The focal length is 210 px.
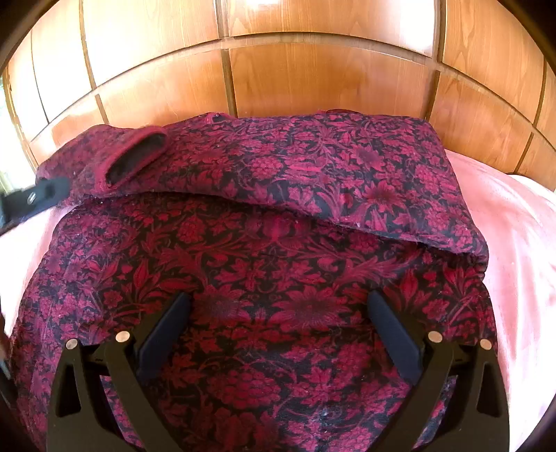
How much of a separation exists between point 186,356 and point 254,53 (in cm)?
41.8

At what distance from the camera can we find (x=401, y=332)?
7.6 centimetres

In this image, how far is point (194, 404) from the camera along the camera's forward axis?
0.087 meters

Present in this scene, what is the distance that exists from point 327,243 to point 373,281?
0.043 meters

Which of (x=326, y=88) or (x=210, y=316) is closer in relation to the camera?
(x=210, y=316)

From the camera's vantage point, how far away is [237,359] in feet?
0.351

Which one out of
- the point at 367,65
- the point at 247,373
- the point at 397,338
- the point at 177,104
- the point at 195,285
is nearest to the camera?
the point at 397,338

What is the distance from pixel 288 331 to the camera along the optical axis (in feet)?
0.383

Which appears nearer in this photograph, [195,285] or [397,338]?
[397,338]

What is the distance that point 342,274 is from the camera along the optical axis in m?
0.137

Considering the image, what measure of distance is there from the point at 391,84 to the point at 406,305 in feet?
1.210

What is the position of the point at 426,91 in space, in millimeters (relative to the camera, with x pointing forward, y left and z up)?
(266, -276, 258)

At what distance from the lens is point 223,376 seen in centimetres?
10.0

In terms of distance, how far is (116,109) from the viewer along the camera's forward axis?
0.350 metres

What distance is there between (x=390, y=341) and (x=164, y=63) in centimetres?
51.1

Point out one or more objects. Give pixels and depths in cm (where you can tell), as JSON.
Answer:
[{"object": "pink sheet", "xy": [514, 243]}, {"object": "chest", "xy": [330, 167]}, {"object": "wooden panelled headboard", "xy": [313, 69], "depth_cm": 29.0}]

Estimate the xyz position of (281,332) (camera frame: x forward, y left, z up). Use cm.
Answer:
(11.7, -0.2, -5.9)

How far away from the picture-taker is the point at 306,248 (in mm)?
152
